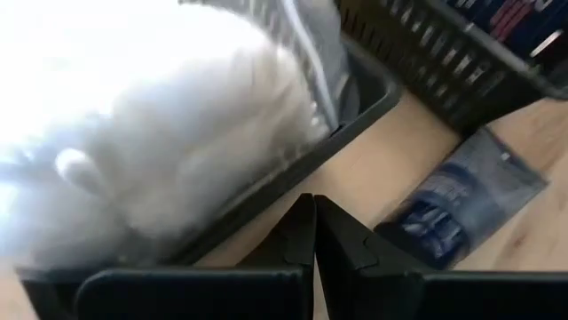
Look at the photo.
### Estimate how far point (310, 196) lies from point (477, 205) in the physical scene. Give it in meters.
0.068 m

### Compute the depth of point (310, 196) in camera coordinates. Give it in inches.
4.1 in

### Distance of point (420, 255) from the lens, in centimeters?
9.9 cm

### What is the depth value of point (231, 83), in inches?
2.3 in

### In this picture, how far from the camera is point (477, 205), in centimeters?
11.3 cm

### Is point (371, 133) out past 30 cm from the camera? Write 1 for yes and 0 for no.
0

